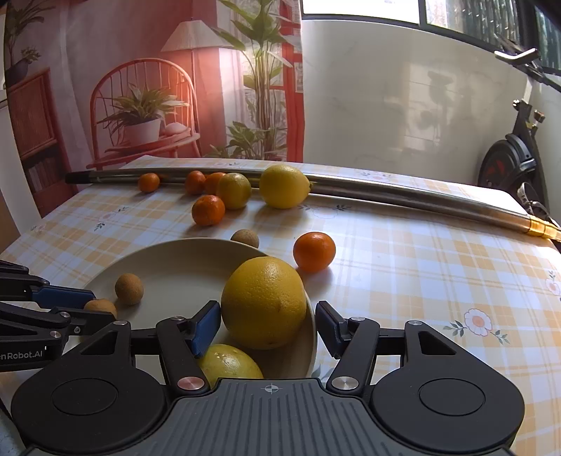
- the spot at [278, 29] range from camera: 0.829 m
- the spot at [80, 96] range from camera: 0.638 m
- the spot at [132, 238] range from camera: 0.299 m
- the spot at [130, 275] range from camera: 0.200 m
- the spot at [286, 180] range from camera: 0.304 m
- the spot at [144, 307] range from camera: 0.202 m
